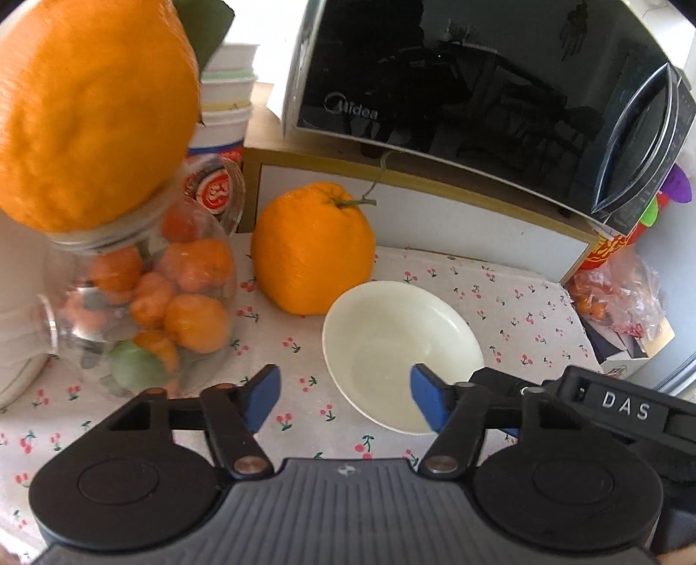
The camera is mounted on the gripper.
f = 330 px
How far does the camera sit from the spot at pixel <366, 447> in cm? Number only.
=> 19.2
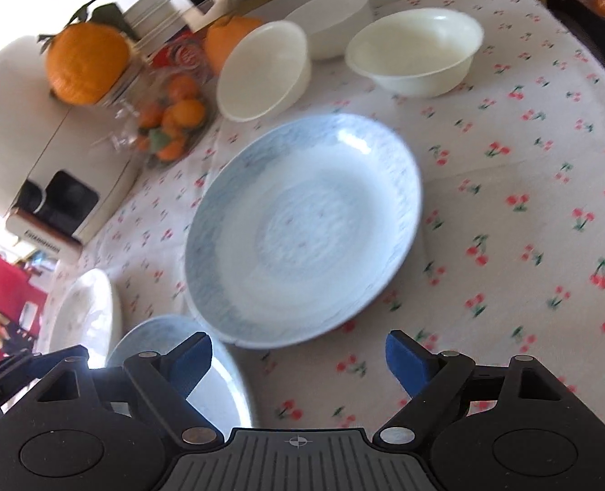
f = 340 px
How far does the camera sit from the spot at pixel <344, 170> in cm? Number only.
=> 23.5
